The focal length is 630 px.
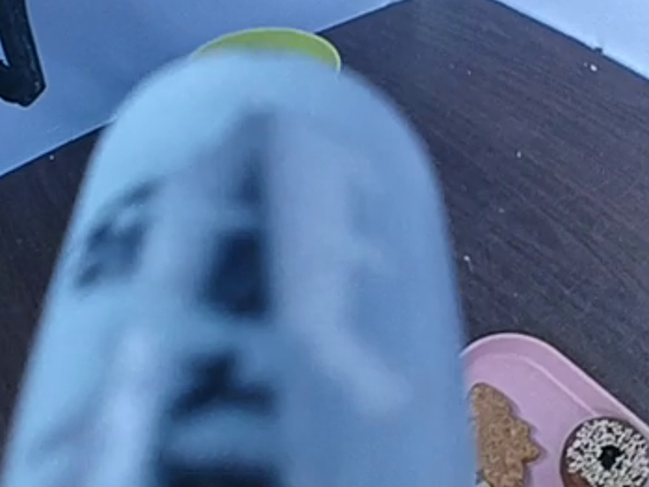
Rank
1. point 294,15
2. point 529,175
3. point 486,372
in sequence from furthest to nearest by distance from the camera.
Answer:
1. point 294,15
2. point 529,175
3. point 486,372

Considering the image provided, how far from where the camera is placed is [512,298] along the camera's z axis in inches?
13.70

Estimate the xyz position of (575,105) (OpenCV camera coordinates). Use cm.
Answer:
(20.5, -11.0, 47.7)

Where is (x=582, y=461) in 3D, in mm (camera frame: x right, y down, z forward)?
(118, 98, 259)

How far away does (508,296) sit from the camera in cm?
34.9

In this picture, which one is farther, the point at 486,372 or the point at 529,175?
the point at 529,175

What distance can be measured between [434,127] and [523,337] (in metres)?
0.198

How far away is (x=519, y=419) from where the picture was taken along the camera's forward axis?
28.7 cm

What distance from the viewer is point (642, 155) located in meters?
0.432

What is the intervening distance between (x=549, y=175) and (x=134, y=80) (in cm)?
35.8

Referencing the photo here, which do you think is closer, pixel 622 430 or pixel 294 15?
pixel 622 430

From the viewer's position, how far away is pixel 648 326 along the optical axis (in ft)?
1.084

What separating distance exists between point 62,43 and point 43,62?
0.072 feet

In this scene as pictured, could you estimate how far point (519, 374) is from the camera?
0.310 m

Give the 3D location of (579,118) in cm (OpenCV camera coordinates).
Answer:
(20.2, -9.7, 46.4)

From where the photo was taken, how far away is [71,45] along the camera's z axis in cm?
47.6

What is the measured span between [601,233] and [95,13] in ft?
1.374

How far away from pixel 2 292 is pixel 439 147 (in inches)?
12.22

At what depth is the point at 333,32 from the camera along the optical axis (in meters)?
0.564

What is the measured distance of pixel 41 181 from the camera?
0.431 m

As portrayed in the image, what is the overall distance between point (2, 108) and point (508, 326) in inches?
16.46

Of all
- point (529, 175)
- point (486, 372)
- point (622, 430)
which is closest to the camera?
point (622, 430)
